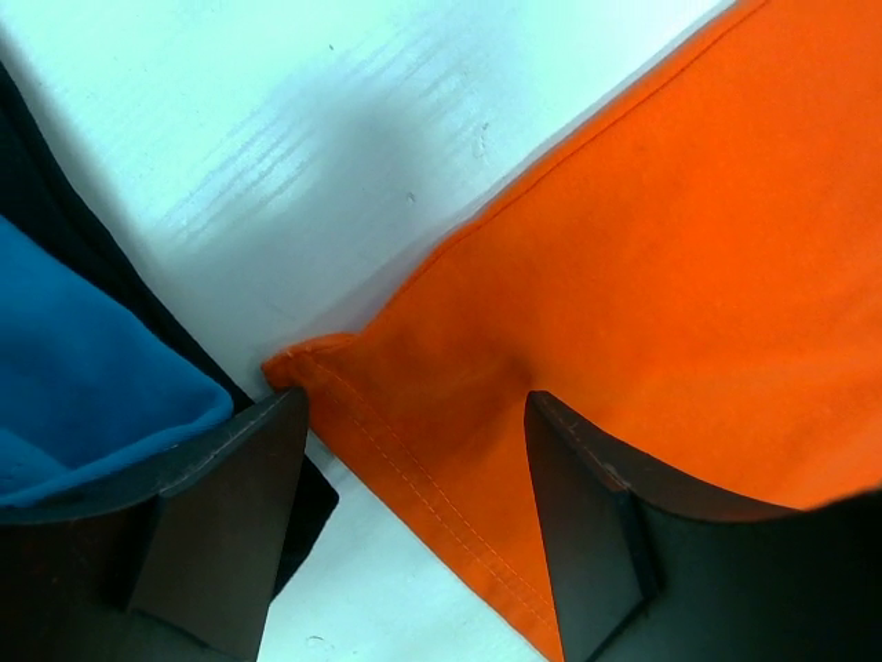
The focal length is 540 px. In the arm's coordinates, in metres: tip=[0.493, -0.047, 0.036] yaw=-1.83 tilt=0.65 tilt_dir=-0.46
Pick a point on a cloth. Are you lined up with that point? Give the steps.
Cloth: at (675, 276)
Where the gripper would land if lowered straight down: (413, 392)
Gap right in the image ≈ 0.076 m
Gap up in the image ≈ 0.034 m
Image right, in the arm's axes = (cos(yaw), sin(yaw)) = (cos(-1.83), sin(-1.83)) = (-0.256, -0.967)
Image up, in the arm's axes = (-sin(yaw), cos(yaw)) = (0.967, -0.256)
Move = gap right · image right + gap up · image up = 0.076 · (-0.256, -0.967) + 0.034 · (0.967, -0.256) = (0.013, -0.082) m
Target = tip + move = (0.493, -0.047) + (0.013, -0.082) = (0.506, -0.129) m
Length of the move = √(0.013² + (-0.082)²) = 0.083 m
Lined up (within 0.02 m)? 0.083 ≥ 0.02, so no
